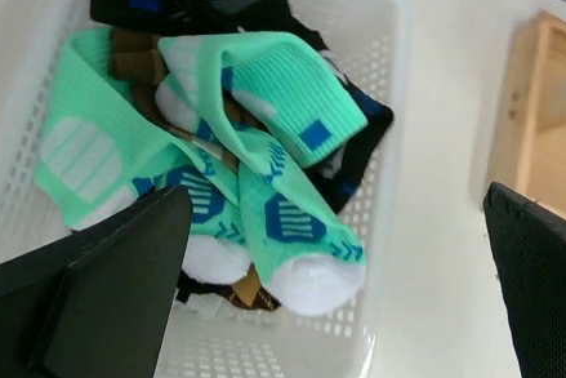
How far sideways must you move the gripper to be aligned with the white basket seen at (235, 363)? 2.6 inches left.
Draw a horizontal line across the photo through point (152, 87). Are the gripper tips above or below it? Below.
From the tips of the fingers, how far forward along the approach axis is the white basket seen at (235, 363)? 0.7 inches.
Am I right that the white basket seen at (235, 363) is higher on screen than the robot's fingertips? No.
